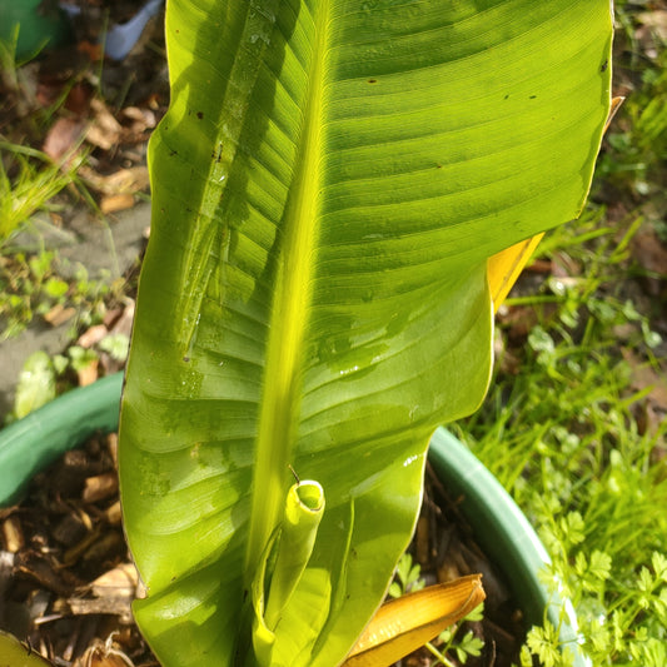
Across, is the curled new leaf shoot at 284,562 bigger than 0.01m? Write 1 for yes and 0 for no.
1

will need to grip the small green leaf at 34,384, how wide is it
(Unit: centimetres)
About 3.5cm

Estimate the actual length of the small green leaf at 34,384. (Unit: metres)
About 0.064m

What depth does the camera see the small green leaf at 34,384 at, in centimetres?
About 92.7cm

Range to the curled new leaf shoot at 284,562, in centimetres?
About 51.7cm

